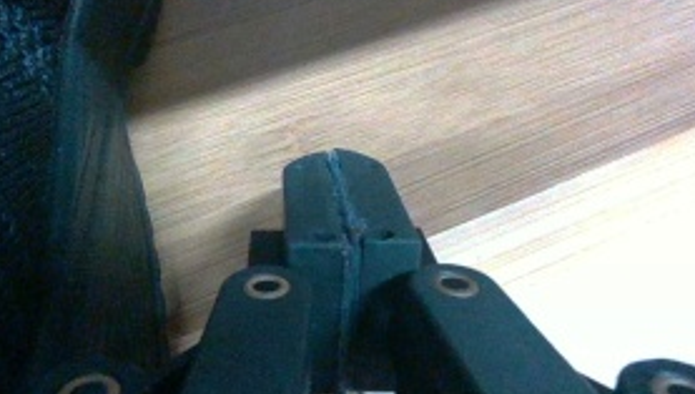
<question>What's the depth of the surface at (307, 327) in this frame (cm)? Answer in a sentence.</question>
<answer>The distance from the camera to the surface at (307, 327) is 6.4 centimetres.</answer>
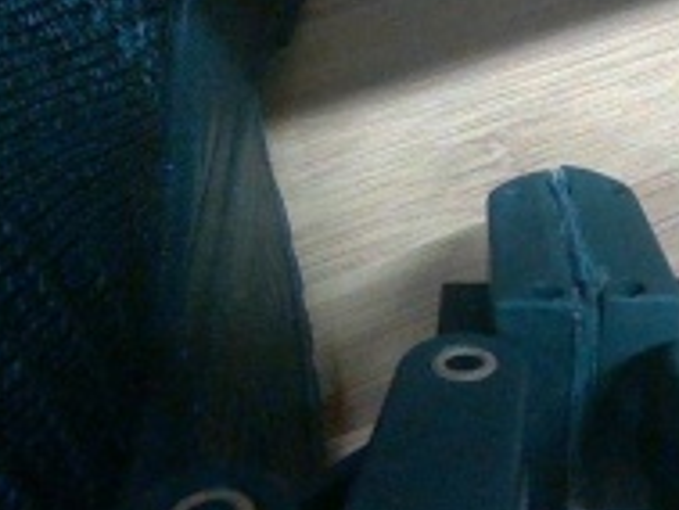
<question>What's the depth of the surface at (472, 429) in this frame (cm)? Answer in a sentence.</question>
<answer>The distance from the camera to the surface at (472, 429) is 6.3 centimetres.</answer>
